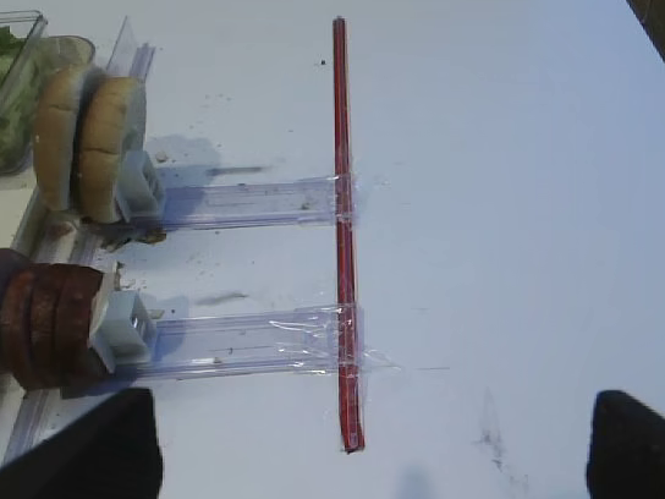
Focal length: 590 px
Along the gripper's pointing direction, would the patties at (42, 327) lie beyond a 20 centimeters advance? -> no
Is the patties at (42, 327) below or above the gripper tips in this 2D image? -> In the 2D image, the patties at (42, 327) is above the gripper tips.
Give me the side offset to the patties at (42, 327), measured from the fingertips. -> That's 15.6 centimeters to the left.
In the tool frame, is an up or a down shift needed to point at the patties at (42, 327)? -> It's down.
